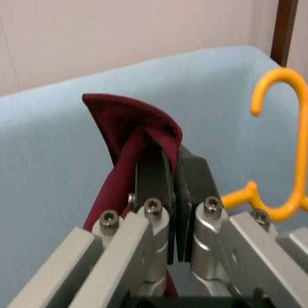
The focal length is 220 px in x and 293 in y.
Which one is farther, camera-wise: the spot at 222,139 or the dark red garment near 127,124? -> The spot at 222,139 is the more distant one.
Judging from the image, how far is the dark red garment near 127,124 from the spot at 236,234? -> Estimated: 0.086 m.
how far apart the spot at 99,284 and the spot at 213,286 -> ~0.056 m
